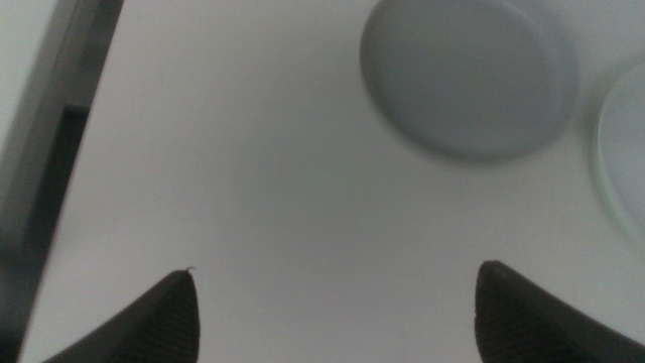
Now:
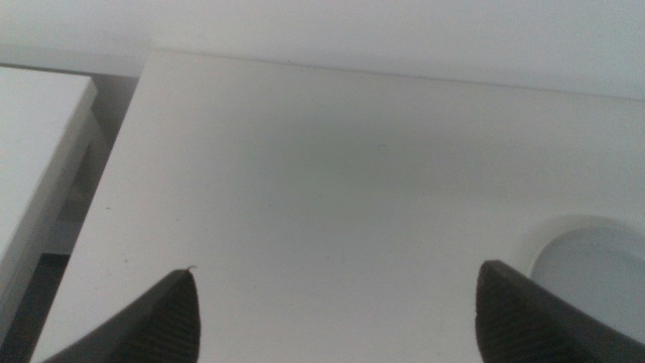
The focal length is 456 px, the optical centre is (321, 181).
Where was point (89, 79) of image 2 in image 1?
out of view
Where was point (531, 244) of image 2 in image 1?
[616, 83]
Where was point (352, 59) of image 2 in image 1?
out of view
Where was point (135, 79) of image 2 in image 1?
out of view
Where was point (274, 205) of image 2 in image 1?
[323, 27]
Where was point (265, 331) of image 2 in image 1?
[312, 155]
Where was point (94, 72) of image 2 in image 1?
out of view
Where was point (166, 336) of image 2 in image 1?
on the gripper
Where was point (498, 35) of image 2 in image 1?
out of view
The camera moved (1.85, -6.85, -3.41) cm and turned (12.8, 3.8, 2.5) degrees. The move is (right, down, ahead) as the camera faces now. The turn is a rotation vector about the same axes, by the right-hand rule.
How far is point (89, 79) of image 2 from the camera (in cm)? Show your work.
In image 1: out of view, so can't triangulate
Estimated depth ≈ 54.1 cm
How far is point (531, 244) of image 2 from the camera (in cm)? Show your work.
In image 1: (616, 83)
Lens distortion: small
Without the rotation = (616, 83) rotated by (-12.8, -3.8, -2.5) degrees = (566, 177)
Parallax in y = 177 − 244 = -67 px
Pixels from centre = 177 − 181 = -4 px
Depth = (focal length × move down − pixels from centre × move ahead) / parallax = (456 × (-6.85) − (-4) × (-3.41)) / (-67) = (-3123.6 − 13.64) / (-67) = -3137.24 / (-67) = 46.8 cm
